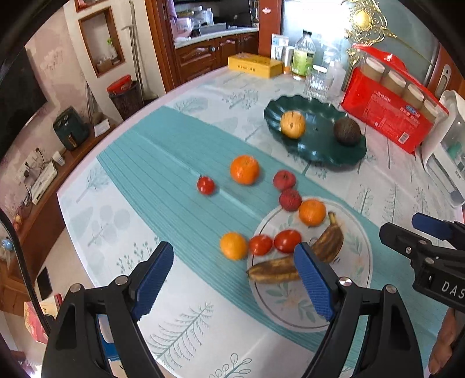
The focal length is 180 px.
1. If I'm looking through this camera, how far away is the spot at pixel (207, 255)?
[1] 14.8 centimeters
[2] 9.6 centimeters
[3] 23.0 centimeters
3
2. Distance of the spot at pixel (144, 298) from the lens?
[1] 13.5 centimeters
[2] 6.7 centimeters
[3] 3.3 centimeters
2
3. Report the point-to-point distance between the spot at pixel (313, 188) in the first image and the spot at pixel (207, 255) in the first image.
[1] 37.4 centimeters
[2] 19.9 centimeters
2
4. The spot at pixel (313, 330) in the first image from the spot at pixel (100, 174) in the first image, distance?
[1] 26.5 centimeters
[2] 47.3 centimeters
2
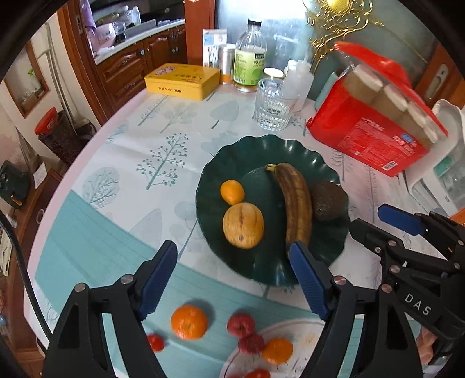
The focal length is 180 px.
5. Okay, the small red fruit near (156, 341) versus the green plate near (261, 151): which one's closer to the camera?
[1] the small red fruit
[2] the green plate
1
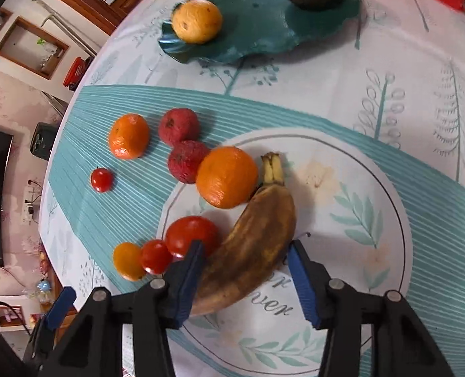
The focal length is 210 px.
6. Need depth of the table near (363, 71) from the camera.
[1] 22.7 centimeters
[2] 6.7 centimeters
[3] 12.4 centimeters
3
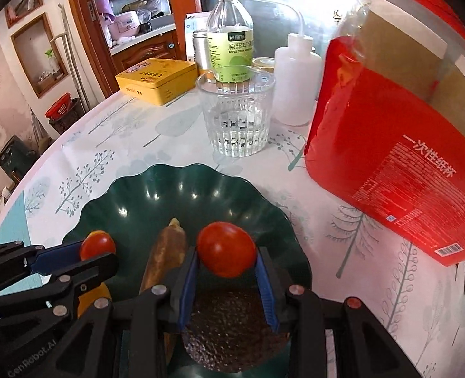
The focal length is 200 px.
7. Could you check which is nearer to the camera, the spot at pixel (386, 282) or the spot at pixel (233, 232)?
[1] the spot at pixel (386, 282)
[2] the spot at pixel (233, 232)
2
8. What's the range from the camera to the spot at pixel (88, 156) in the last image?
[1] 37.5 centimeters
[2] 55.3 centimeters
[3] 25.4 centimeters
3
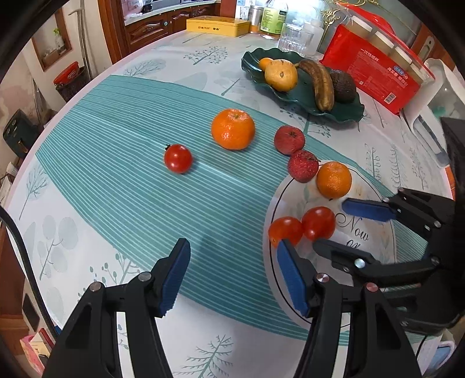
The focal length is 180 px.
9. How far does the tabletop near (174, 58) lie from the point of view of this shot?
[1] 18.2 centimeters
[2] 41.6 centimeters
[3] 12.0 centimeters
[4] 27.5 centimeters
4
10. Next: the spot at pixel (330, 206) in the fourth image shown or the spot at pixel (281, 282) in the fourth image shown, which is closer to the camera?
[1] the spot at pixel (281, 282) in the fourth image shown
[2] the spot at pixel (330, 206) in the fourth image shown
1
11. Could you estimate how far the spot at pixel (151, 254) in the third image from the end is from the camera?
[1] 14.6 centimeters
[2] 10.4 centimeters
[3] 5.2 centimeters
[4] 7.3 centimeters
1
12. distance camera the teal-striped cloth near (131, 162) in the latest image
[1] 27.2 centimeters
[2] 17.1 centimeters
2
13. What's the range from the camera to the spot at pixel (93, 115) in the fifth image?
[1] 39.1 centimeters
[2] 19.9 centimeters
2
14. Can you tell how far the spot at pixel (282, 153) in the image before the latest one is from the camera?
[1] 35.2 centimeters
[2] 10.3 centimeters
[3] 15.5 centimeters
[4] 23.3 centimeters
4
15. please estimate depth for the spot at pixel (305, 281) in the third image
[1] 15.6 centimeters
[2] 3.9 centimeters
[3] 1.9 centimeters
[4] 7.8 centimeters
4
